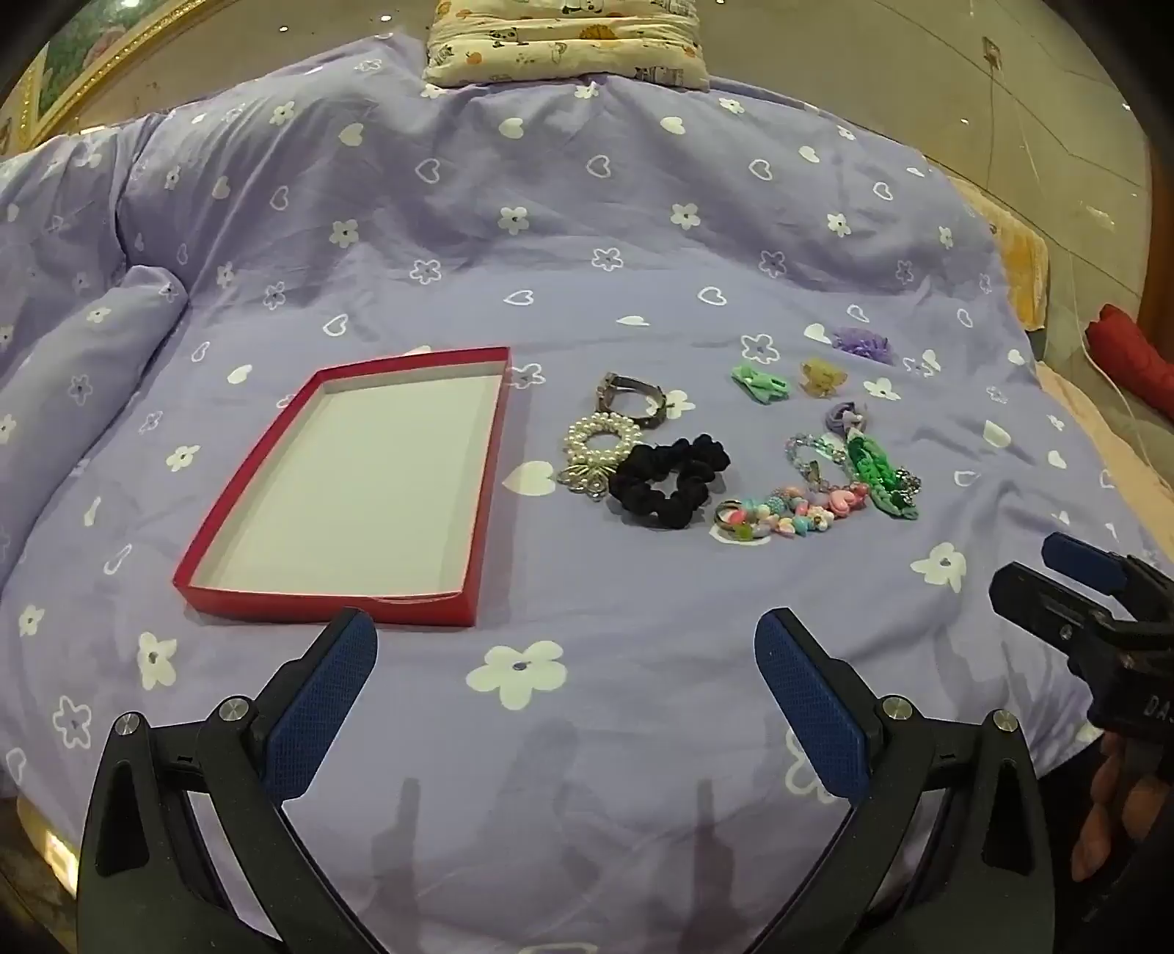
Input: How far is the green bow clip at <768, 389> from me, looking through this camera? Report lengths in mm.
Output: 368 mm
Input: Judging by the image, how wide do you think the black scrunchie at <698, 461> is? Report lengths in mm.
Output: 58 mm
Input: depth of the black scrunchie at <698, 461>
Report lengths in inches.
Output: 11.0 in
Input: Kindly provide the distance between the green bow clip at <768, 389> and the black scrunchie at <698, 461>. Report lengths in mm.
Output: 148 mm
